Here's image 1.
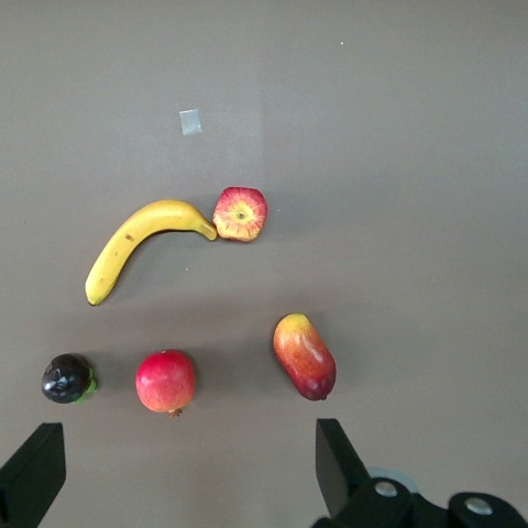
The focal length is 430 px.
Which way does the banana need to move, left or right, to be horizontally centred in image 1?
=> Right
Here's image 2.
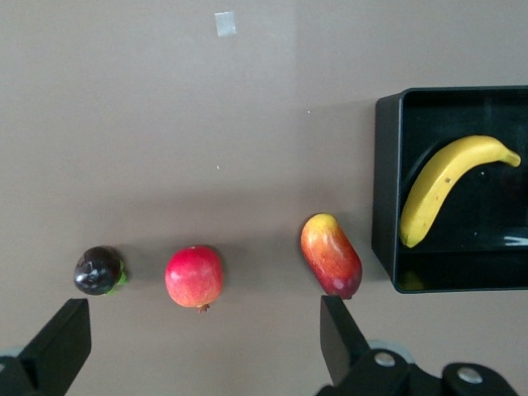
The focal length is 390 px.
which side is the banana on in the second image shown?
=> Right
